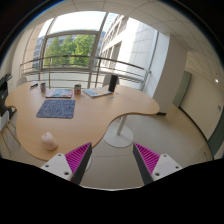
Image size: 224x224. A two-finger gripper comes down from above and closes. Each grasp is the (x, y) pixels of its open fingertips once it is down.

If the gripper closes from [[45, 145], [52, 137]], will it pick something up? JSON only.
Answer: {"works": false, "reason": "too_narrow"}

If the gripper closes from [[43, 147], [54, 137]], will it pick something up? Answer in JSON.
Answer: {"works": true}

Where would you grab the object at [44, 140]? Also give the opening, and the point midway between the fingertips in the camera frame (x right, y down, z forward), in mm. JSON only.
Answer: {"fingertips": [[43, 147], [54, 137]], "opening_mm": 90, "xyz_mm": [-314, 153, 330]}

